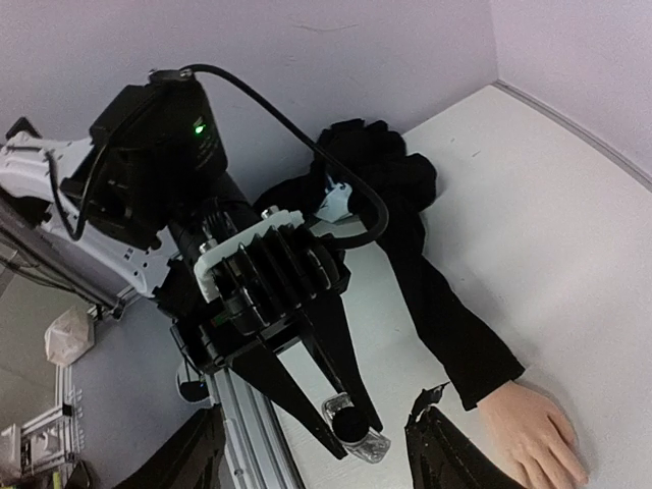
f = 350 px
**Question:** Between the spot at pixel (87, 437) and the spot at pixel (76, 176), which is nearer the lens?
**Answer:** the spot at pixel (76, 176)

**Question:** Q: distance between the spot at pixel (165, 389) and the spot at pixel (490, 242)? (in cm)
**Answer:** 60.1 cm

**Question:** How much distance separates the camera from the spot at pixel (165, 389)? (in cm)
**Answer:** 55.7 cm

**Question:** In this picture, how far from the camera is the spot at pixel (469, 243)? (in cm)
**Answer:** 50.1 cm

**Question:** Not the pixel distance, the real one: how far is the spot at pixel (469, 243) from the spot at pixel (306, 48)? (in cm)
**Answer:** 41.6 cm

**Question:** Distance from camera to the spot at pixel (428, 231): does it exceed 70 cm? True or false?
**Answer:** false

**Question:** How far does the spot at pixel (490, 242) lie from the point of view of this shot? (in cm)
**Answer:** 48.7 cm

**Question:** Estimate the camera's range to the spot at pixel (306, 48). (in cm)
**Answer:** 53.2 cm

